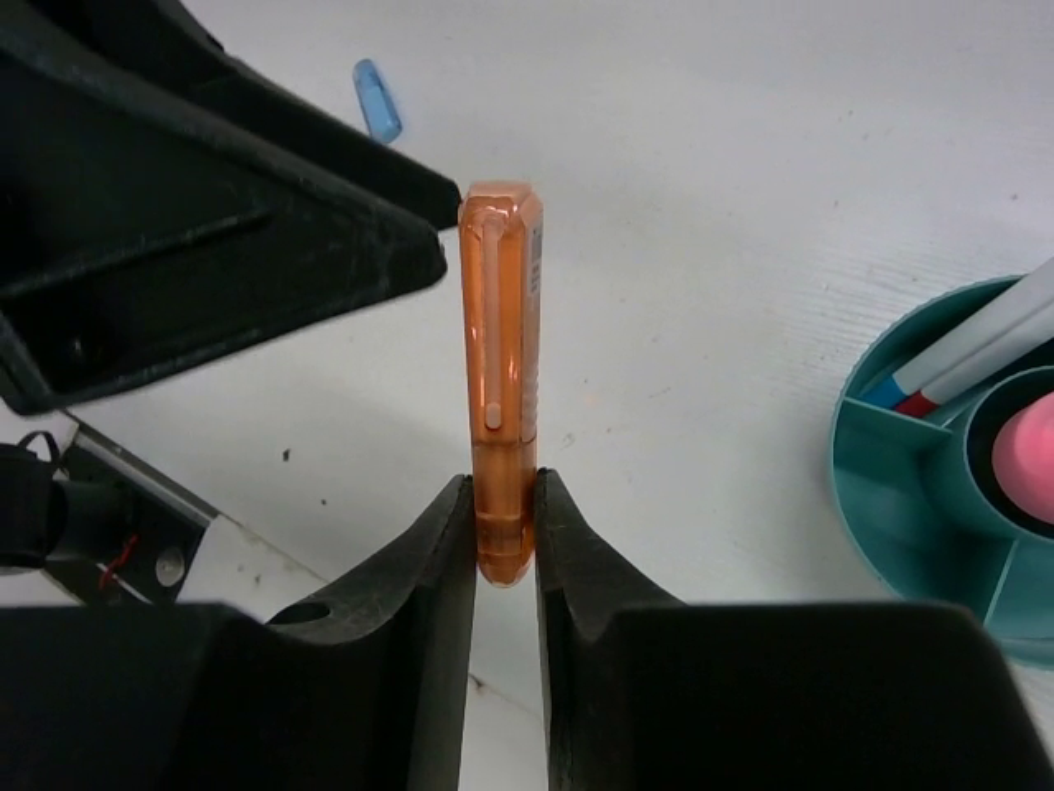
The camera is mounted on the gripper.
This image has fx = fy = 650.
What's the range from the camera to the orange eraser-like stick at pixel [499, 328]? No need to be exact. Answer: Depth: 4 inches.
